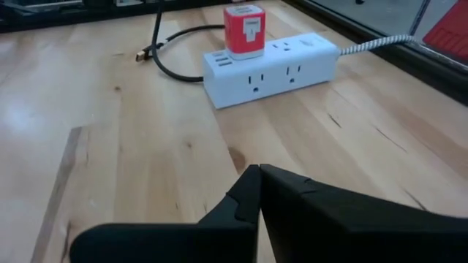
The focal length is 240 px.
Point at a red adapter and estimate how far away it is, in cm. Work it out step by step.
Position in the image: (244, 17)
Endpoints: (225, 32), (264, 32)
Apparent span = 264 - 225 = 39 px
True span ≈ 3.4 cm
Depth = focal length · true span / apparent span = 240 · 3.4 / 39 = 20.9 cm
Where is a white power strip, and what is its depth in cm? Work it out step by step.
Position in the image: (296, 64)
Endpoints: (266, 42), (277, 93)
Apparent span = √((277 - 266)² + (93 - 42)²) = 52 px
True span ≈ 5.3 cm
Depth = focal length · true span / apparent span = 240 · 5.3 / 52 = 24.5 cm
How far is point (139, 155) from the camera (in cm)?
19.2
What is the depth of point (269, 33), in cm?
37.1
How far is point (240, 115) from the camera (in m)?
0.23
